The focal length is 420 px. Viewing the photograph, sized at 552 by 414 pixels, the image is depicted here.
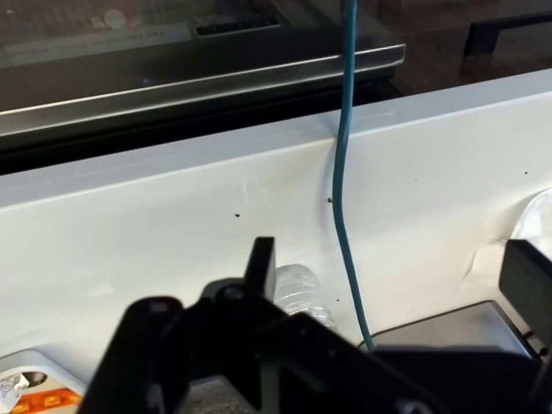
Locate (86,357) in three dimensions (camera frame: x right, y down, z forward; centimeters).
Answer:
(-17.9, 14.3, 41.6)

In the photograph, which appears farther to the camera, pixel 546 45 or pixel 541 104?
pixel 546 45

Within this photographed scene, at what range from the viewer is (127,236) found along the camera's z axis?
334 mm

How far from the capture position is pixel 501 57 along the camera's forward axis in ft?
1.479

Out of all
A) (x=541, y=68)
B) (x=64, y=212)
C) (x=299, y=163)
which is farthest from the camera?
(x=541, y=68)

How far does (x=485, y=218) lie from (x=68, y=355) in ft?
1.471

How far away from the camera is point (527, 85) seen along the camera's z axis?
370 mm

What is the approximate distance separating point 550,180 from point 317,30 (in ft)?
0.994

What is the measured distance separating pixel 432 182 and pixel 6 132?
35.1cm

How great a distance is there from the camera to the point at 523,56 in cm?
45.1

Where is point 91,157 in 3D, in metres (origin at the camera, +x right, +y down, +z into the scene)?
(-0.144, -0.039, 0.343)

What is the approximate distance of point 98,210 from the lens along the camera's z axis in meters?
0.312

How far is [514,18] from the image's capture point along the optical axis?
1.506ft

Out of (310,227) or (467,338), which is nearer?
(310,227)

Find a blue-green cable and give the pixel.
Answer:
[338,173]

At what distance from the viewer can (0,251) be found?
311 millimetres

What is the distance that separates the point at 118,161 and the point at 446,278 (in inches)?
16.14

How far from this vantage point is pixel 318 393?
7.9cm
